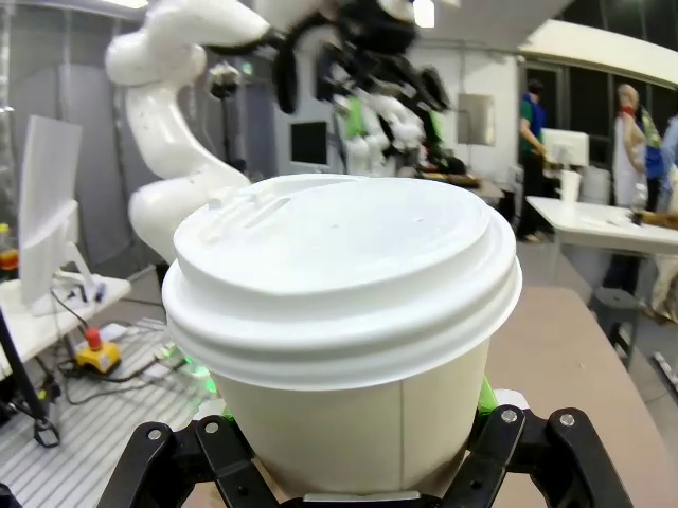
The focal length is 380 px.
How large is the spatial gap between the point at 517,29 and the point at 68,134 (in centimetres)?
516.4

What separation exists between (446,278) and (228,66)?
2.273 meters

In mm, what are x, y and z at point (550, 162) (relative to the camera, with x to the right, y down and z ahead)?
(2557, -1216, 4084)

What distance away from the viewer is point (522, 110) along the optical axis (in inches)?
141.73

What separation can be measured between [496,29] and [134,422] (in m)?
5.529

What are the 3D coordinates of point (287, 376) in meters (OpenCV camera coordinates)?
(-0.009, 0.019, 0.063)

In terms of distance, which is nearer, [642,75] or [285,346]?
[285,346]

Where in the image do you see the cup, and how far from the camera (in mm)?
(351, 319), 63 mm

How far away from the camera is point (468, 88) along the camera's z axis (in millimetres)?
5510

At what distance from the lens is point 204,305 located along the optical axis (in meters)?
0.072

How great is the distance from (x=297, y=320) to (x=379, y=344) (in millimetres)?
14

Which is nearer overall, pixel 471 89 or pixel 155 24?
pixel 155 24

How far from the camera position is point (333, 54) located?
35.5 centimetres

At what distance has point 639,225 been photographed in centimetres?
133.3

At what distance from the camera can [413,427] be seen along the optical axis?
76 mm

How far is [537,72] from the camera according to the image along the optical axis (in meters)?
4.976

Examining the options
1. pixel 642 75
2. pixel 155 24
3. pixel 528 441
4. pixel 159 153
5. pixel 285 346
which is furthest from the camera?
pixel 642 75

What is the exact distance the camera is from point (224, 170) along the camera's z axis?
709 mm
